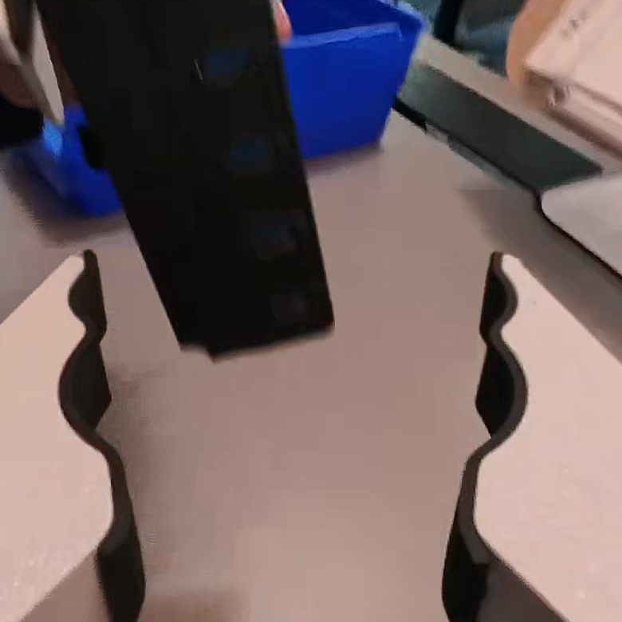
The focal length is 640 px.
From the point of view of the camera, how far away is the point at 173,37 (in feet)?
0.43

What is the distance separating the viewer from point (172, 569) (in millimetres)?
257

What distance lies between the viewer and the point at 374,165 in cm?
52.8

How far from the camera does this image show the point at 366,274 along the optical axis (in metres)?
0.42

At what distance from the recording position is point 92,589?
69mm

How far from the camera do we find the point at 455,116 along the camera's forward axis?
0.61 meters
